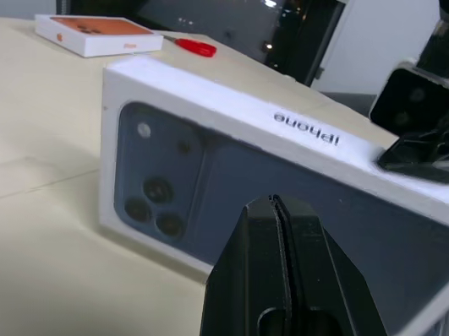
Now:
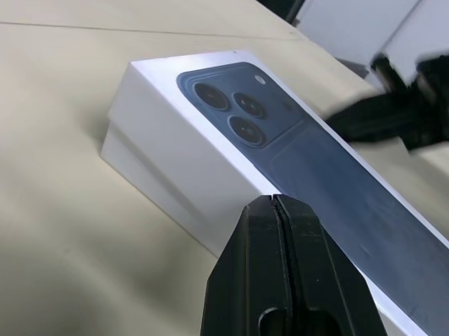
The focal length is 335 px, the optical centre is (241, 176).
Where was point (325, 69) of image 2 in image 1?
[349, 126]
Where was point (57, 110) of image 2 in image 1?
hidden
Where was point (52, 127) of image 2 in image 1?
hidden
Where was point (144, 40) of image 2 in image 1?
hidden
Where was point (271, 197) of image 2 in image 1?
on the gripper
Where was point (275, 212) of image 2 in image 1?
on the gripper
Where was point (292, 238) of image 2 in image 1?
on the gripper
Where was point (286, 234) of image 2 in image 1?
on the gripper
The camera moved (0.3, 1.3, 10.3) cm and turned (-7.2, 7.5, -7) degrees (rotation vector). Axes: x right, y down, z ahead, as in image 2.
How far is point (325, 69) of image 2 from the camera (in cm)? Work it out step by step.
In image 1: (349, 126)
Lens distortion: small
Corrected for the turn = (349, 126) rotated by (7.2, -7.5, 7) degrees = (312, 95)
Disparity in y = 95 - 69 = 26 px
Pixels from centre = 95 - 176 = -81 px
Depth = (focal length · move down - pixels from centre · move ahead) / disparity = (335 · 1.3 - (-81) · 10.3) / 26 = (435.5 - (-834.3)) / 26 = 1269.8 / 26 = 48.8 cm
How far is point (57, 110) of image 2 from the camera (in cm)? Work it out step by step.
In image 1: hidden, so can't triangulate
Depth ≈ 14.6 cm
